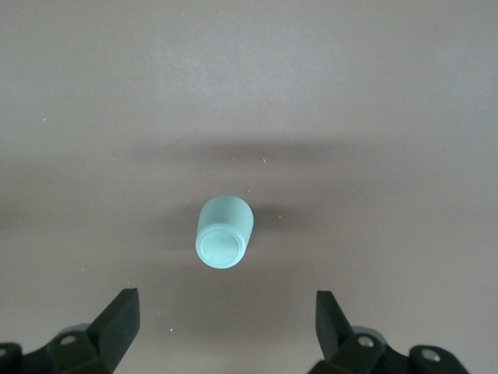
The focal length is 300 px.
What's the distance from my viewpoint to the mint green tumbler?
The estimated depth of the mint green tumbler from the camera is 35.4 centimetres.
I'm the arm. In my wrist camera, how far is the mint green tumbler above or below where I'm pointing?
The up/down move of the end effector in its own frame that lines it up with the mint green tumbler is 0.3 centimetres up.
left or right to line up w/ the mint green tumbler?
To bring the tool in line with the mint green tumbler, nudge it left.
